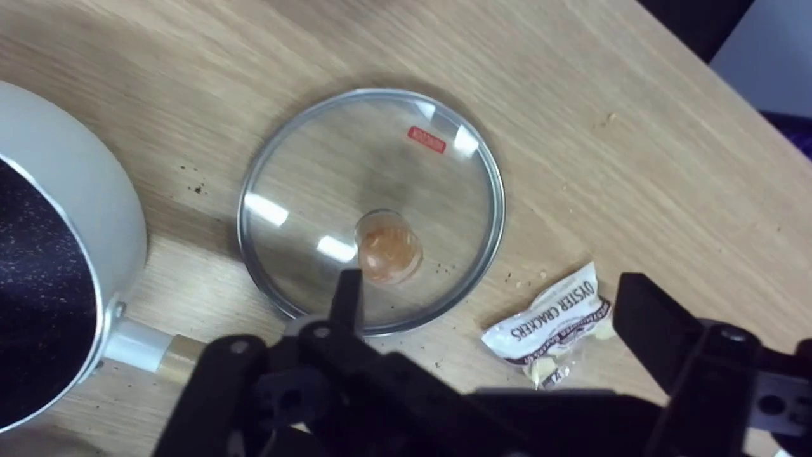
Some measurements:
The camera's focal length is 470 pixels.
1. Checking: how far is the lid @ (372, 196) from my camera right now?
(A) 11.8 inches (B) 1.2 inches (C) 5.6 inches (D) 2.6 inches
A
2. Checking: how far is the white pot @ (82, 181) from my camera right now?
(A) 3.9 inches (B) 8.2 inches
B
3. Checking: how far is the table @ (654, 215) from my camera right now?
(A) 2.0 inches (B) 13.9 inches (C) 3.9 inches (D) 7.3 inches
B
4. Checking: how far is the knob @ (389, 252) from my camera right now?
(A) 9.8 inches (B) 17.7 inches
A
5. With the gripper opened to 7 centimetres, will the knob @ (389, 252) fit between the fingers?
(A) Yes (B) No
A
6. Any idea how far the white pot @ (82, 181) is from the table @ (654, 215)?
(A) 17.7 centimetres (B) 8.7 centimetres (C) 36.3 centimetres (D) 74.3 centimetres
C
